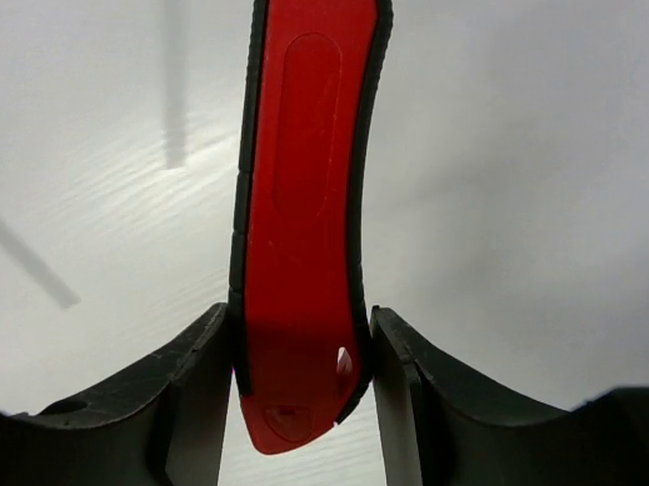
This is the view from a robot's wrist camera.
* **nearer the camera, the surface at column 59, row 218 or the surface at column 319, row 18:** The surface at column 319, row 18
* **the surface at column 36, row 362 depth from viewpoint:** 0.275m
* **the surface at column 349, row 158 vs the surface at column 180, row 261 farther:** The surface at column 180, row 261
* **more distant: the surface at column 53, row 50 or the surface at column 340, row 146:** The surface at column 53, row 50
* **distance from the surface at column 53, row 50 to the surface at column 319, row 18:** 0.193m
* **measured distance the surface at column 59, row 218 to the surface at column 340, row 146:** 0.201m
